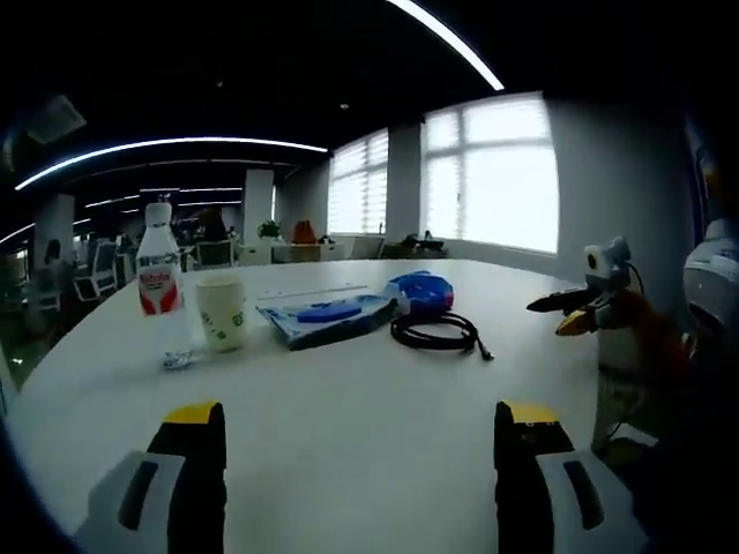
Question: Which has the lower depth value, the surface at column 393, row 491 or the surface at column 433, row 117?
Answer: the surface at column 393, row 491

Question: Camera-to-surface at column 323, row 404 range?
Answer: 19.1 cm

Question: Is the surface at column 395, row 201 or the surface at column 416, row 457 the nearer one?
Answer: the surface at column 416, row 457

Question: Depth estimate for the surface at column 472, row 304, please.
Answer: 52.2 cm

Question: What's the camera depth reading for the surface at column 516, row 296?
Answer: 62.1 cm

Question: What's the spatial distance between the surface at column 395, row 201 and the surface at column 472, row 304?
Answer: 295.5 cm

